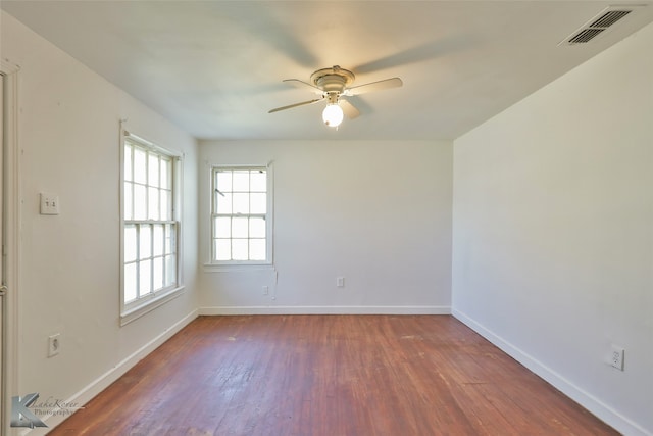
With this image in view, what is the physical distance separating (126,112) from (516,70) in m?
3.12

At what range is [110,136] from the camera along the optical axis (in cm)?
236

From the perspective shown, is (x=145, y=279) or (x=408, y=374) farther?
(x=145, y=279)

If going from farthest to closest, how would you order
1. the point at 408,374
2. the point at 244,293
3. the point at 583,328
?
the point at 244,293 > the point at 408,374 > the point at 583,328

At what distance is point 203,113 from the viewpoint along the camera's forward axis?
9.78 ft

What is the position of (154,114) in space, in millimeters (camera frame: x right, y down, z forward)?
(-1715, -1028, 2932)

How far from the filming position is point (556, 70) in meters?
2.13

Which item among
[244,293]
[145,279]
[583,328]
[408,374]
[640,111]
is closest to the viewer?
[640,111]

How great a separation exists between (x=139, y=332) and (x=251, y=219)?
72.7 inches

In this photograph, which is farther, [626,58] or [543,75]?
[543,75]

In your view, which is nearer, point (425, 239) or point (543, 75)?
point (543, 75)

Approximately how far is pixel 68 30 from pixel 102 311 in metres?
1.90

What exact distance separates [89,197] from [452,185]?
3974 mm

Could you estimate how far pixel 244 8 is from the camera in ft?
4.85

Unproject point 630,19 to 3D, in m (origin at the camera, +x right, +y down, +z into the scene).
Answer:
(1.65, -1.07, 1.59)

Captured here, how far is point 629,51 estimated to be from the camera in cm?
176

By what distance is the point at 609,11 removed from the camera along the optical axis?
1.52m

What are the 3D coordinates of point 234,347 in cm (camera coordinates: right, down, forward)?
(-94, 132, 300)

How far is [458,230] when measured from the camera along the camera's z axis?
12.8 ft

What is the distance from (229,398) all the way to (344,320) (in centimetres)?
194

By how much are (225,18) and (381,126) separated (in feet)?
7.10

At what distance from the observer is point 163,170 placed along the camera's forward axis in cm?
337

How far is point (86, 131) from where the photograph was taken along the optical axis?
2.10 m
